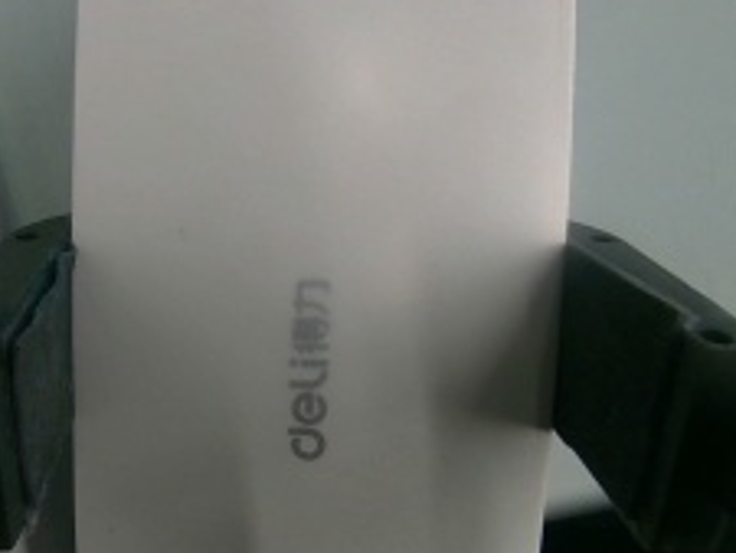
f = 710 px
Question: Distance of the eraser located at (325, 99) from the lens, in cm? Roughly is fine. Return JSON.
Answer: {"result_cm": 9}

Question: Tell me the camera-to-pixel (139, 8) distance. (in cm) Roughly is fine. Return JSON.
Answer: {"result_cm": 8}

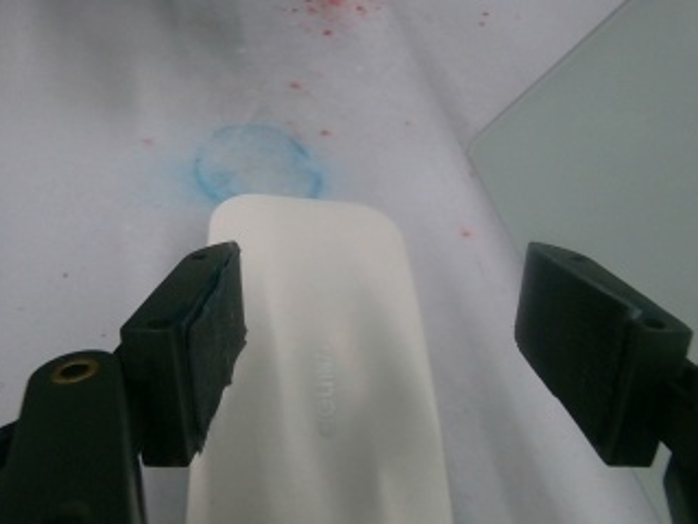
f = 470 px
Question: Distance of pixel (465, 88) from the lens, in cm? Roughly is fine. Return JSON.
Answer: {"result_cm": 24}

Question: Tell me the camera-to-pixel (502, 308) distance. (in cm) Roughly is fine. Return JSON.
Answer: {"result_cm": 18}

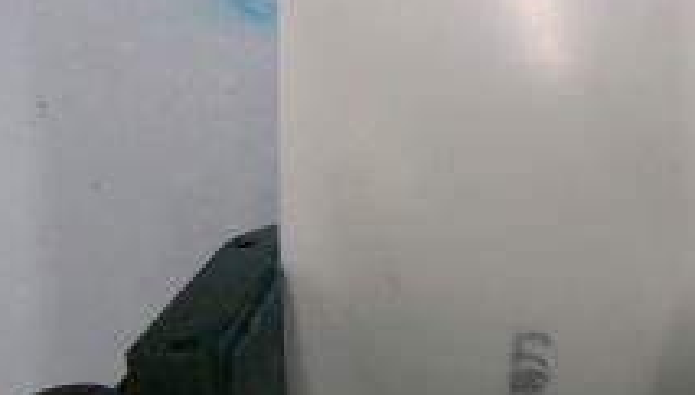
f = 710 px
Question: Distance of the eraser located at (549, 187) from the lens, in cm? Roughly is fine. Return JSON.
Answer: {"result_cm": 8}

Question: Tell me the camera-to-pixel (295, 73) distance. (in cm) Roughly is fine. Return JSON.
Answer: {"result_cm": 9}

